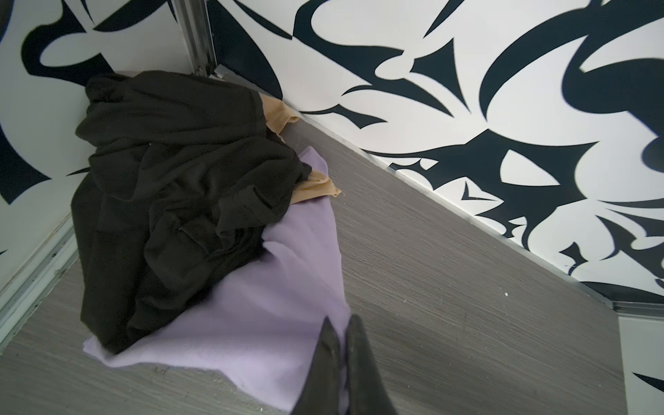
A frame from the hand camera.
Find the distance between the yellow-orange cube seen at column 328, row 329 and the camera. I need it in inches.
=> I'd need a view that shows the yellow-orange cube, and this one doesn't.
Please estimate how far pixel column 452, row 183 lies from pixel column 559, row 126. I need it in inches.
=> 7.5 inches
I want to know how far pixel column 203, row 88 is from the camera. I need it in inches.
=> 11.9 inches
